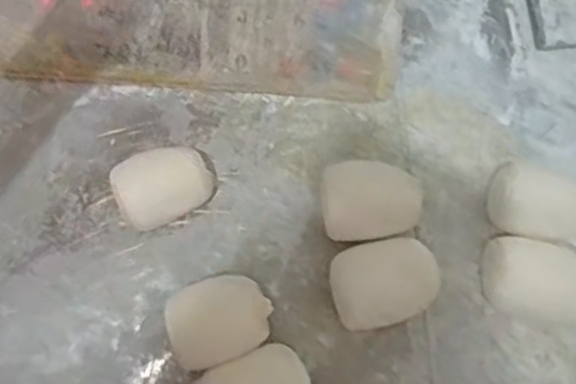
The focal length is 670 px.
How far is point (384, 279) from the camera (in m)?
0.42
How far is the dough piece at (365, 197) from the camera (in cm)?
44.6
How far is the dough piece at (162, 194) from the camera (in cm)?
44.8
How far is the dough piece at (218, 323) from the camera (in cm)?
42.0
